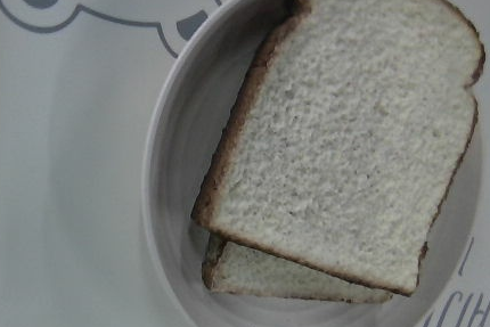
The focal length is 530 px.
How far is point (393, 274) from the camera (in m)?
0.238
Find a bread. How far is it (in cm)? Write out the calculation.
Position in the image: (345, 138)
Edge pixels: (243, 83), (458, 162)
Apparent span = √((458 - 243)² + (162 - 83)²) = 229 px
True span ≈ 10.4 cm
Distance from the camera = focal length × true span / apparent span = 530 × 10.4 / 229 = 24.1 cm
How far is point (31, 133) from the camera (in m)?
0.220
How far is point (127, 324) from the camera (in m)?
0.247
